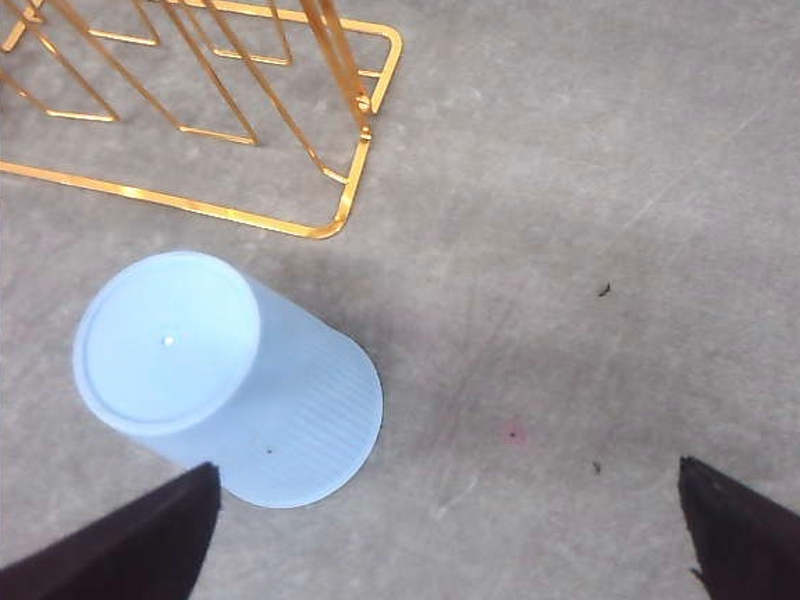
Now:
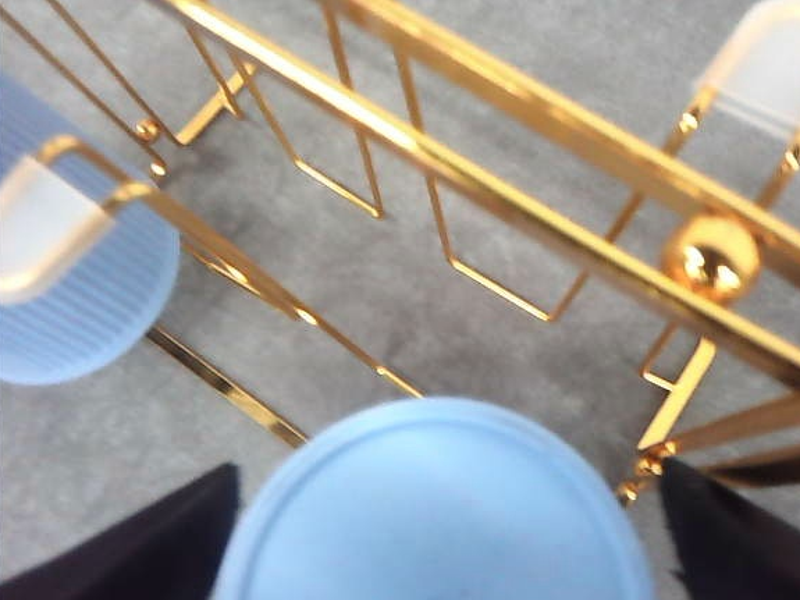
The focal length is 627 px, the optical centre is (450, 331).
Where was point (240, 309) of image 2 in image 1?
[77, 136]
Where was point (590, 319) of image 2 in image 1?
[317, 58]
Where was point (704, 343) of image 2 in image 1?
[391, 44]
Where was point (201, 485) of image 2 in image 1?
on the gripper
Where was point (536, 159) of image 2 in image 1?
out of view
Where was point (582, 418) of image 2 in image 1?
[328, 114]
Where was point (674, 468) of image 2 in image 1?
on the gripper
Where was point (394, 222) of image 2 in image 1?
[169, 48]
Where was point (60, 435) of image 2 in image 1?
out of view
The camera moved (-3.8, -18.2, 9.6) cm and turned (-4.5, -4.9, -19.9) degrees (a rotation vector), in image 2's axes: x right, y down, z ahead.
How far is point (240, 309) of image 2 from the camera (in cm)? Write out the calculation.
Match in image 1: (77, 136)
Lens distortion: small
With the camera's turn undone = (77, 136) rotated by (4.5, 4.9, 19.9) degrees = (229, -16)
Disparity in y = -16 - 309 = -325 px
Pixels from centre = -16 - 331 = -347 px
Depth = (focal length * move down - pixels from centre * move ahead) / disparity = (627 * (-18.2) - (-347) * 9.6) / (-325) = (-11411.4 - (-3331.2)) / (-325) = -8080.2 / (-325) = 24.9 cm
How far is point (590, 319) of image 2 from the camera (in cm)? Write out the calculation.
Match in image 1: (317, 58)
Lens distortion: small
With the camera's turn undone = (317, 58) rotated by (4.5, 4.9, 19.9) degrees = (479, -21)
Disparity in y = -21 - 319 = -340 px
Pixels from centre = -21 - 331 = -352 px
Depth = (focal length * move down - pixels from centre * move ahead) / disparity = (627 * (-18.2) - (-352) * 9.6) / (-340) = (-11411.4 - (-3379.2)) / (-340) = -8032.2 / (-340) = 23.6 cm
